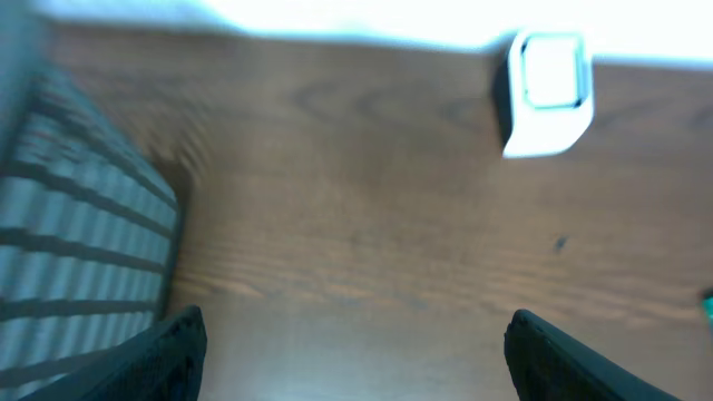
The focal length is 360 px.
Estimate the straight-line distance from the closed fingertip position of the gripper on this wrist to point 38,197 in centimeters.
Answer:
21.1

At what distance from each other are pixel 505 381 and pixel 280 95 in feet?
1.42

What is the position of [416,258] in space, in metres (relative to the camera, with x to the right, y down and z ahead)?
(0.066, 0.067, 0.418)

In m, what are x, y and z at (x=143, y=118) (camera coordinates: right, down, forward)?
(-0.280, -0.106, 0.465)

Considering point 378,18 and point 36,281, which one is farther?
point 378,18

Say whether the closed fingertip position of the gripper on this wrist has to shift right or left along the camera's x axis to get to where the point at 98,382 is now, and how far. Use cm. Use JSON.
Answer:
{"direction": "left", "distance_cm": 4.2}

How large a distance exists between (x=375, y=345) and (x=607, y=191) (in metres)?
0.34

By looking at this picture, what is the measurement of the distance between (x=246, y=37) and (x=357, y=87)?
0.17m

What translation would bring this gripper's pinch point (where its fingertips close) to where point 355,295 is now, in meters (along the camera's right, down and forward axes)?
(-0.003, 0.073, 0.311)

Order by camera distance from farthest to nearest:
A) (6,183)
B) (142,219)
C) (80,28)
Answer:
(80,28)
(142,219)
(6,183)

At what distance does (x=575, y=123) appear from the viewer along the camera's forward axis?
1.327 ft

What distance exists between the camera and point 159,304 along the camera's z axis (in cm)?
37.1

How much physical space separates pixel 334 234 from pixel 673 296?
0.39 metres

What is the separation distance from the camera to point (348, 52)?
0.50 metres

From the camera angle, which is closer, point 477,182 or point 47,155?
point 47,155

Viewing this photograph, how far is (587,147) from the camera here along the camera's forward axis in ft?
1.51

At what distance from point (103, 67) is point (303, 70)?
0.895ft

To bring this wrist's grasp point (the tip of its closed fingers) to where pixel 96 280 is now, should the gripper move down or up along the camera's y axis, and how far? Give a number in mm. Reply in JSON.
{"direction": "down", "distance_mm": 24}

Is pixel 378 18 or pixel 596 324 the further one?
pixel 378 18

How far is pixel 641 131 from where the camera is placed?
1.531 feet

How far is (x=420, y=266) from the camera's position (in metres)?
0.41

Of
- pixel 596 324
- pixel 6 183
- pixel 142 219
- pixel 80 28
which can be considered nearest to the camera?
pixel 6 183

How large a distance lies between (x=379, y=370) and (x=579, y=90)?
37.9cm

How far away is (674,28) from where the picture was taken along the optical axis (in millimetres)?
447

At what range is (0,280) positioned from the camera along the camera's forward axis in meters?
0.18

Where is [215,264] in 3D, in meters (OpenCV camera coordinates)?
(-0.164, 0.073, 0.414)

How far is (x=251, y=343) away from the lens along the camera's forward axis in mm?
390
